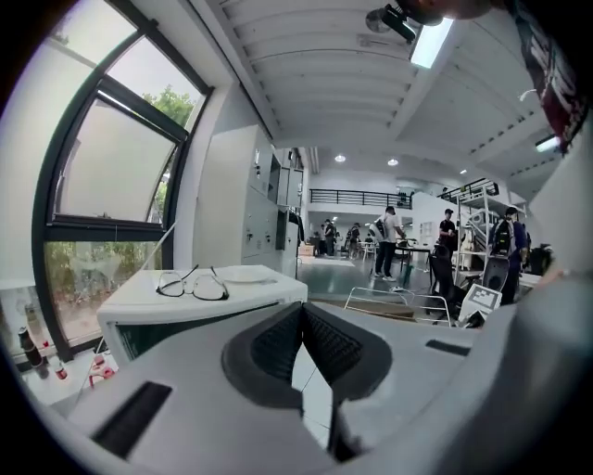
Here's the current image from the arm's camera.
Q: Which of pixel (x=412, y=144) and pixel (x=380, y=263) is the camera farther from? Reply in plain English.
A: It's pixel (x=380, y=263).
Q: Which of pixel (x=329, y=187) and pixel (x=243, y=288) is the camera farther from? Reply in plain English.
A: It's pixel (x=329, y=187).
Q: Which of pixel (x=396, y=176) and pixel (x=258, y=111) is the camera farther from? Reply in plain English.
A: It's pixel (x=396, y=176).
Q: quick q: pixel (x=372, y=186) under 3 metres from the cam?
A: no
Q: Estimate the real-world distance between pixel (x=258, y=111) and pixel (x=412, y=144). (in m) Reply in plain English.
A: It comes to 2.38 metres.
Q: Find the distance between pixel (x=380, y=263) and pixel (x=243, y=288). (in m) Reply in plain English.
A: It's about 3.31 metres.
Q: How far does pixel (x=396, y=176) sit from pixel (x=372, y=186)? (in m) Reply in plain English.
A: 1.17 metres or so.
